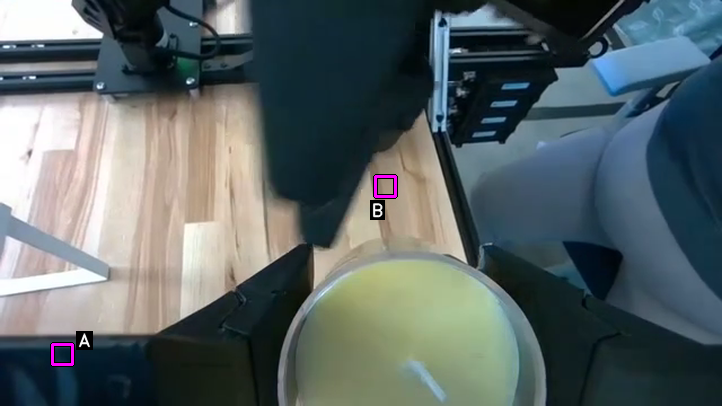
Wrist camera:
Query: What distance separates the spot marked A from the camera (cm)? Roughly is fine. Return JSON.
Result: {"answer_cm": 4}
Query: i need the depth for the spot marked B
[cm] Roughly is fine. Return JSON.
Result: {"answer_cm": 46}
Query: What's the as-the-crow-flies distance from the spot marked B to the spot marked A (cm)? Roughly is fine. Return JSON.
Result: {"answer_cm": 43}
